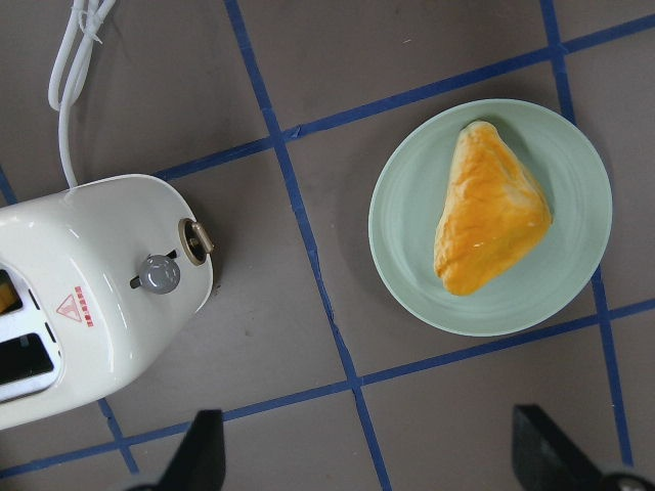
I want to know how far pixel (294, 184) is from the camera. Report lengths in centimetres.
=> 41.4 cm.
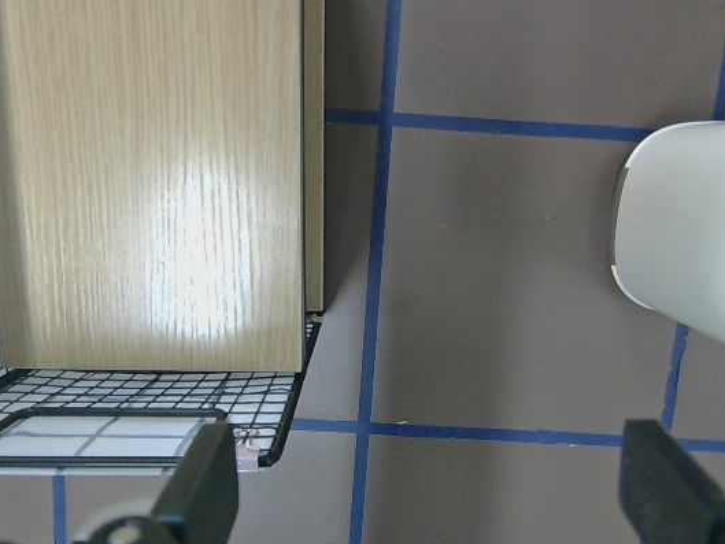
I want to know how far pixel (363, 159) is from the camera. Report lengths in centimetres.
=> 46.7 cm.
